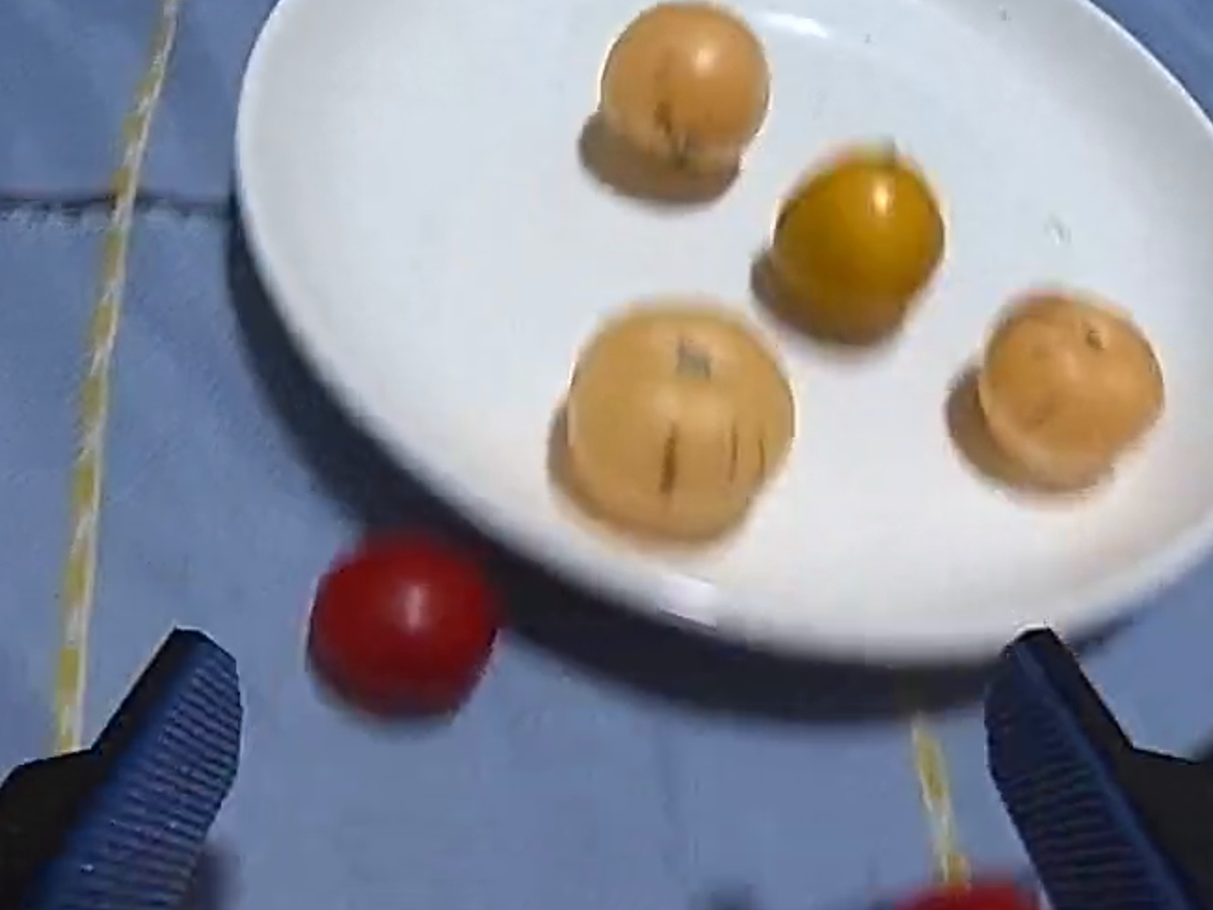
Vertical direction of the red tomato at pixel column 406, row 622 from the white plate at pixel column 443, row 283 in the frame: down
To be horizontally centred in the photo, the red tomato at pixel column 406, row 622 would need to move right.
